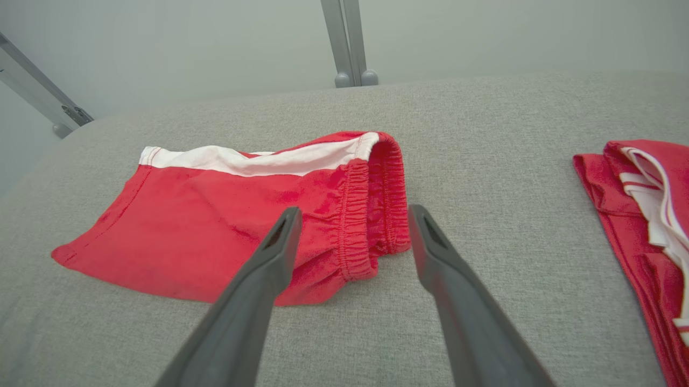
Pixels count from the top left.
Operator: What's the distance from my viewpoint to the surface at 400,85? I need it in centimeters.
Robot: 37.4
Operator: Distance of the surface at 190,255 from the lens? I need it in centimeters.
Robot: 21.8
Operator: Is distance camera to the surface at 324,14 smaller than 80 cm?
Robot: yes
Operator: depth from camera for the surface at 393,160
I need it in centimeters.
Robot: 19.9
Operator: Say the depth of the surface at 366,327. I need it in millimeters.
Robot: 183
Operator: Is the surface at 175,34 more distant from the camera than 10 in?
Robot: yes
